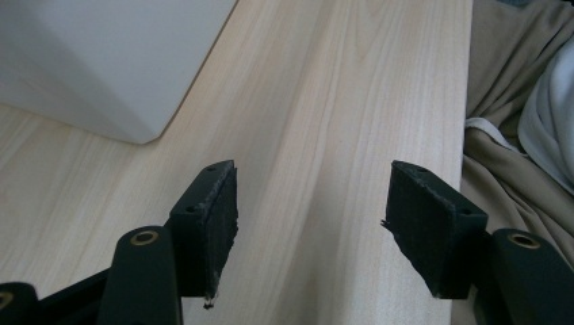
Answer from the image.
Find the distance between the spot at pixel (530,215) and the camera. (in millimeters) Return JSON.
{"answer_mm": 230}

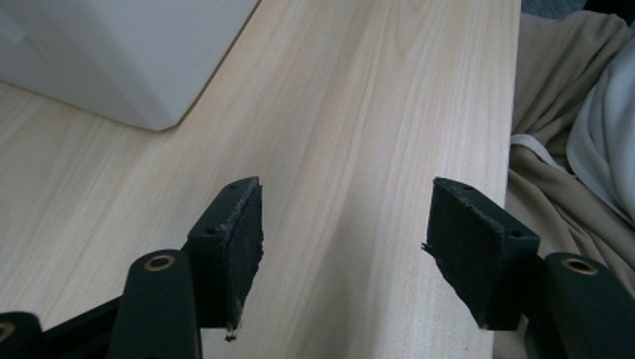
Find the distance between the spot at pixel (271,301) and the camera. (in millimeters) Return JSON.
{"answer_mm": 149}

